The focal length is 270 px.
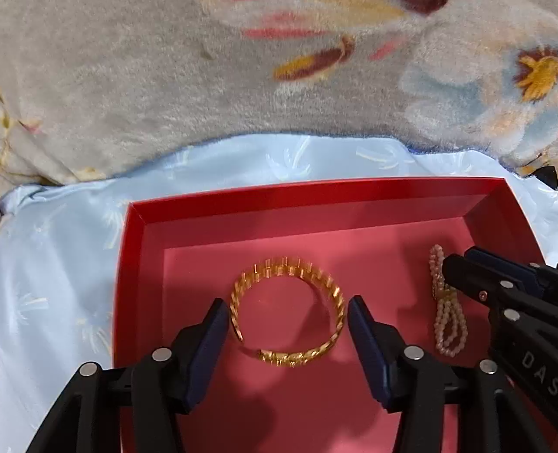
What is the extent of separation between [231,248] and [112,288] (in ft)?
0.296

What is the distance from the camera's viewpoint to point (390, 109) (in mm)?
187

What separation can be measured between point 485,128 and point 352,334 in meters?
0.227

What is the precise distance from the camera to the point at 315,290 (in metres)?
0.149

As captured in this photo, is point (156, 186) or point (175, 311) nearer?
point (175, 311)

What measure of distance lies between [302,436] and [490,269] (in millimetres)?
128

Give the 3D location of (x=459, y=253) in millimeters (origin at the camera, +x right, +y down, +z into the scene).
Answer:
(131, 19, 161)

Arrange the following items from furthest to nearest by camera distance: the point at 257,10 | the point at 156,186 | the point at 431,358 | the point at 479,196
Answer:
the point at 156,186, the point at 479,196, the point at 257,10, the point at 431,358

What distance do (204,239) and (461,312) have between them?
166 millimetres

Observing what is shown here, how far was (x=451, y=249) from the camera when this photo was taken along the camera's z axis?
0.163 m

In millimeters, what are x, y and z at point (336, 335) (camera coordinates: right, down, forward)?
(30, 57, 129)

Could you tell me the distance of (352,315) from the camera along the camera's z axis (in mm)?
108

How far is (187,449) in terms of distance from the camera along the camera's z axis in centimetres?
9.9

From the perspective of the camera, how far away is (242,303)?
0.145 metres

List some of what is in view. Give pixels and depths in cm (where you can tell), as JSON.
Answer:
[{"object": "pearl bracelet", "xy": [446, 319]}, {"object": "gold bracelet", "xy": [287, 313]}, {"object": "red box", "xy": [137, 263], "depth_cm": 12.1}, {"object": "grey floral blanket", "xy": [243, 59], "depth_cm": 15.0}]

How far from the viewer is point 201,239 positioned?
156mm

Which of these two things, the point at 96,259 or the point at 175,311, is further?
the point at 96,259

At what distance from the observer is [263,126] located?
0.206 metres
